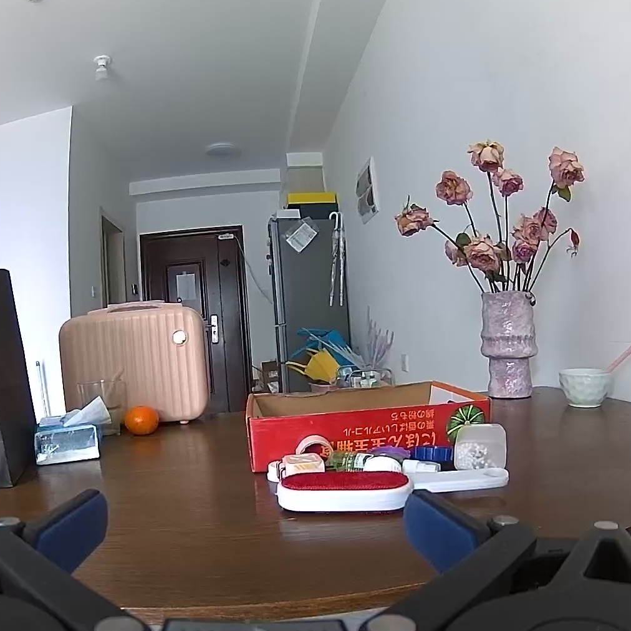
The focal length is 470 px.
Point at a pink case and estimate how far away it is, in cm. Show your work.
Position in the image: (151, 343)
Endpoints: (61, 368), (206, 358)
Span in pixels = √((206 - 61)² + (368 - 358)²) = 145 px
Physical span ≈ 30.2 cm
Depth = focal length · physical span / span in pixels = 470 · 30.2 / 145 = 97.9 cm
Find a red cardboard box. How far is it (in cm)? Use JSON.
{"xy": [407, 416], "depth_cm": 57.7}
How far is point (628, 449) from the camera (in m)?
0.478
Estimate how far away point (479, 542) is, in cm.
9.2
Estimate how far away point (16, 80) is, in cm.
229.9
